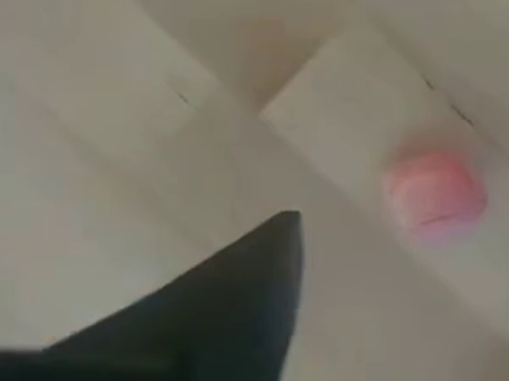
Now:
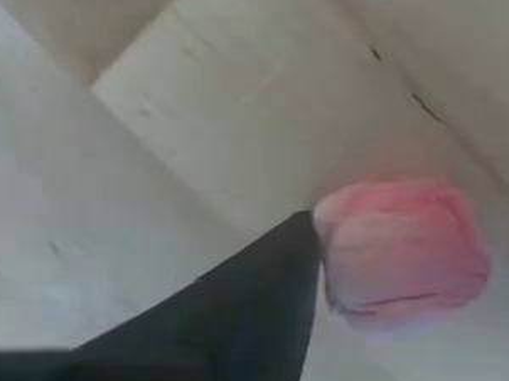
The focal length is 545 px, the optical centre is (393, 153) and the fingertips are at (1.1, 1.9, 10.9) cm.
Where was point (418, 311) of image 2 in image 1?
[446, 225]
